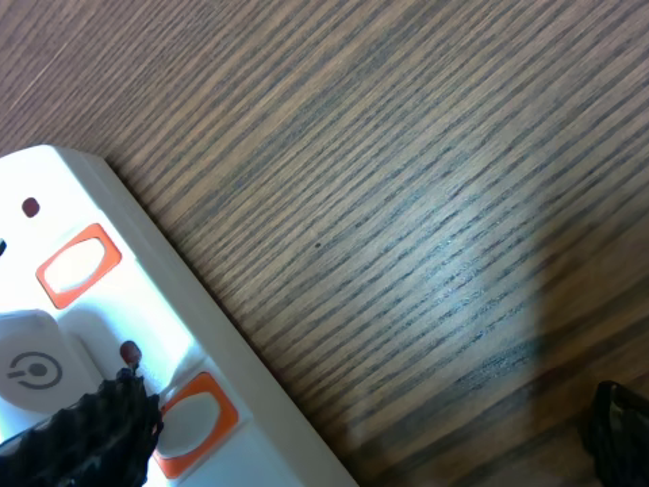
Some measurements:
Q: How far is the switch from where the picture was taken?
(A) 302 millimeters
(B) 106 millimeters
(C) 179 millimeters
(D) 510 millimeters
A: B
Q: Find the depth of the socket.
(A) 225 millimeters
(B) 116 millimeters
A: B
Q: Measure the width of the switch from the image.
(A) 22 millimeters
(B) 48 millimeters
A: A
